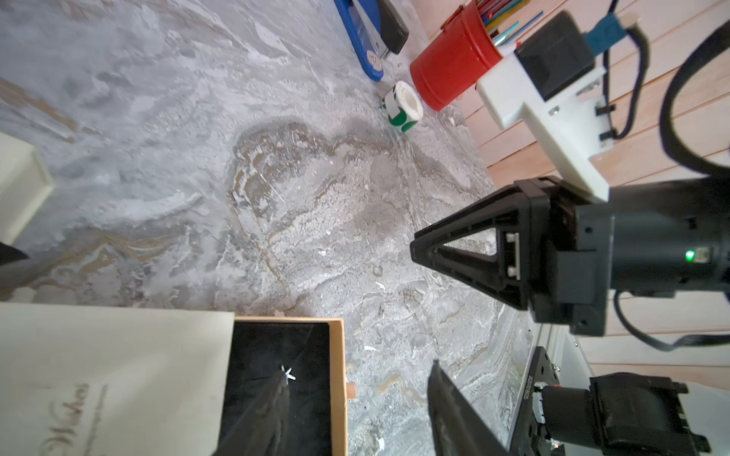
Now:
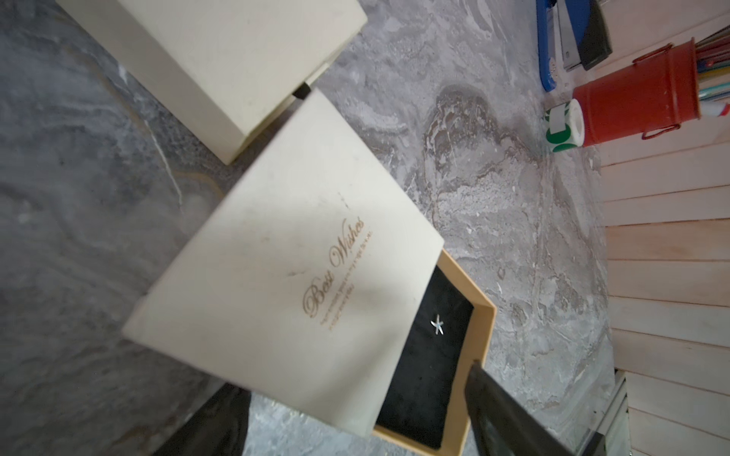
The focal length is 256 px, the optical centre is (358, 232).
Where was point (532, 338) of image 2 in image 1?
[435, 308]
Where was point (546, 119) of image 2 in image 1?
[384, 106]
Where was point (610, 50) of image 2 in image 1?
[406, 32]
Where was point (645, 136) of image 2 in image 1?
[476, 85]
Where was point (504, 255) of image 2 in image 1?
[376, 252]
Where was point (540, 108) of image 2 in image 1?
[375, 100]
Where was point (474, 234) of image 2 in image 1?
[331, 253]
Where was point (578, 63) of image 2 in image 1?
[388, 50]
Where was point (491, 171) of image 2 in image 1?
[331, 184]
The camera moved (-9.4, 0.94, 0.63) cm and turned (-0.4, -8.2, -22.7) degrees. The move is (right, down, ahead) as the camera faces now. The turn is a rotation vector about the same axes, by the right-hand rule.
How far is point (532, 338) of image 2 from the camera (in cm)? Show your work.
In image 1: (435, 308)
Lens distortion: small
With the camera's turn undone = (435, 308) rotated by (0.4, 8.2, 22.7) degrees = (438, 342)
Disparity in x = 438 - 532 = -94 px
Pixels from centre = 438 - 358 = 80 px
Depth = (focal length * move right - pixels from centre * move ahead) / disparity = (256 * (-9.4) - 80 * 0.63) / (-94) = (-2406.4 - 50.4) / (-94) = -2456.8 / (-94) = 26.1 cm
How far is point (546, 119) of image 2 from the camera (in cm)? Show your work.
In image 1: (384, 106)
Lens distortion: small, but non-square pixels can throw off triangulation
Estimated depth ≈ 31.1 cm
